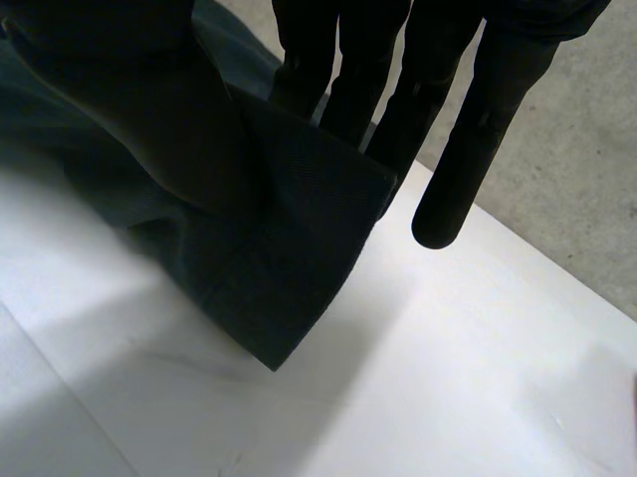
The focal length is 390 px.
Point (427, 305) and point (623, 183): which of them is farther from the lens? point (623, 183)
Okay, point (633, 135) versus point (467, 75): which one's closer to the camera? point (633, 135)
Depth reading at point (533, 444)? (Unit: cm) 19.5
